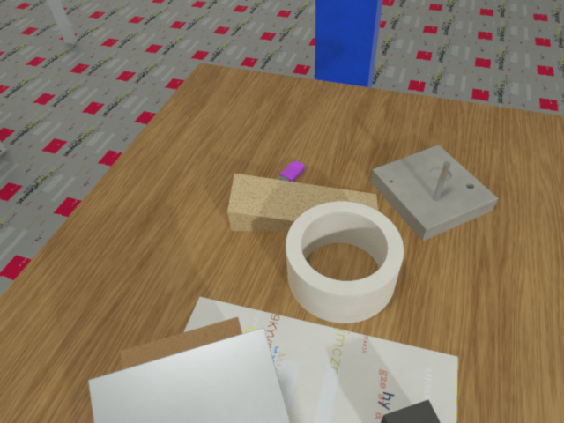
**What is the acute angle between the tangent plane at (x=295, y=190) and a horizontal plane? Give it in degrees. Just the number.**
11

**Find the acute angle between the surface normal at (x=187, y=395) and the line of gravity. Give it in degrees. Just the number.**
21

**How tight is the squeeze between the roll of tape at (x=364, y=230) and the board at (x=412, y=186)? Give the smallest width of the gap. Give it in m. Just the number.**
0.042

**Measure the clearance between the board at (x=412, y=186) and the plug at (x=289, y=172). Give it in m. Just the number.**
0.078

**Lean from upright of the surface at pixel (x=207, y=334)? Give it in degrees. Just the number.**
90

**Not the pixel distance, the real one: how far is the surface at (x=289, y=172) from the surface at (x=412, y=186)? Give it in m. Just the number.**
0.138

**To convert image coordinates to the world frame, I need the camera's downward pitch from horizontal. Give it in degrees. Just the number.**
49

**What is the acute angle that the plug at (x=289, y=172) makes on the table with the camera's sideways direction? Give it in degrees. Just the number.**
54

